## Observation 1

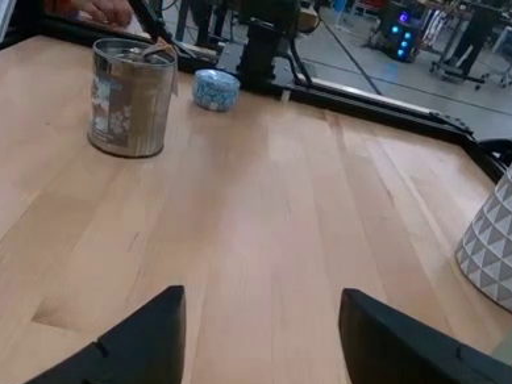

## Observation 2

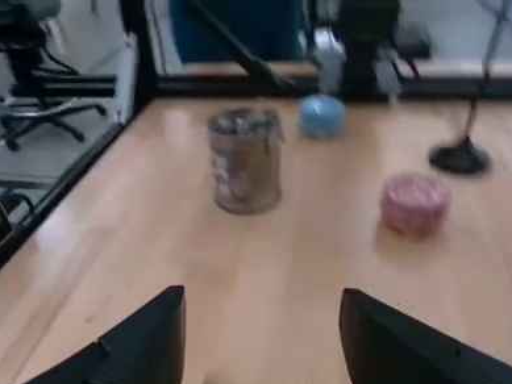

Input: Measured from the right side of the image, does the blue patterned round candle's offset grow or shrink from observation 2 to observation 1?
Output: Grow
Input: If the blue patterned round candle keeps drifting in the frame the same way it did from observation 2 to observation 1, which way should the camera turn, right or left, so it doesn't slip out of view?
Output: Left
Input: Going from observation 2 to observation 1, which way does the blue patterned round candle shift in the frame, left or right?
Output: Left
